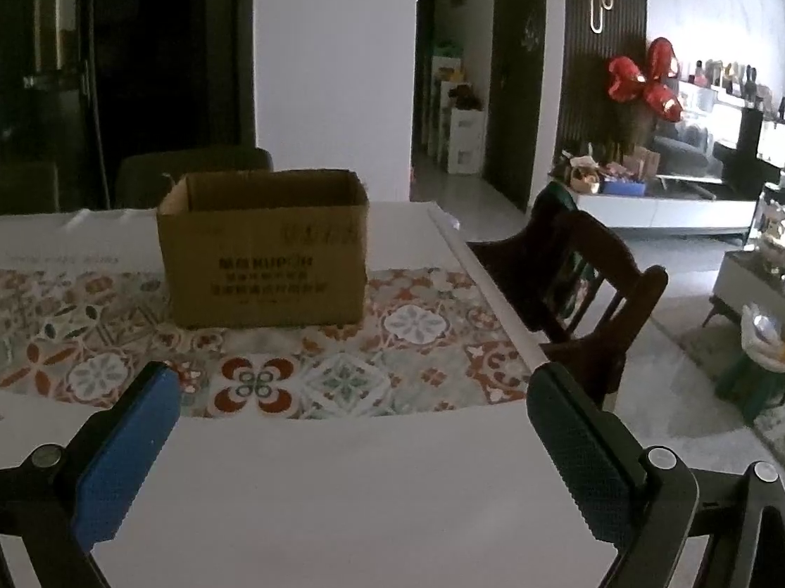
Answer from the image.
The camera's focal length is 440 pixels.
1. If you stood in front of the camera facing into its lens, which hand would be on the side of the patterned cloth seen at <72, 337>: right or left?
right
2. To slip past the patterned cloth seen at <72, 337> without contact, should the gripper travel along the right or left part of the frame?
right
